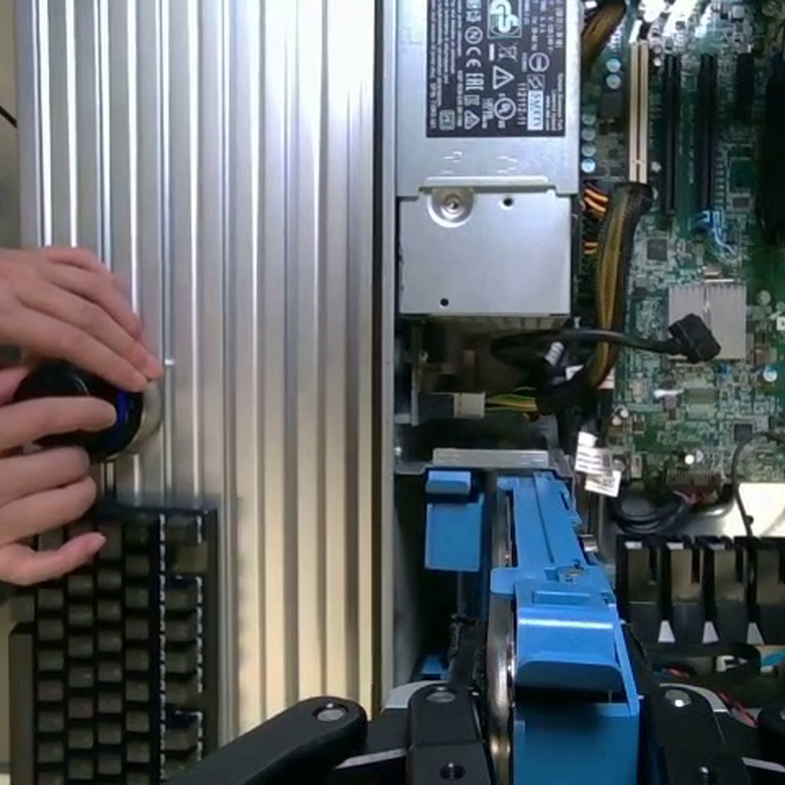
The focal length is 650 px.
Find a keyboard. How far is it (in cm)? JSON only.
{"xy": [118, 656], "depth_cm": 38.9}
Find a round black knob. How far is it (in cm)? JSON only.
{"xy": [98, 439], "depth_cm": 38.4}
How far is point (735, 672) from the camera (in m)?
0.242
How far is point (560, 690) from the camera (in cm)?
11.1
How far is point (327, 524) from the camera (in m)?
0.417
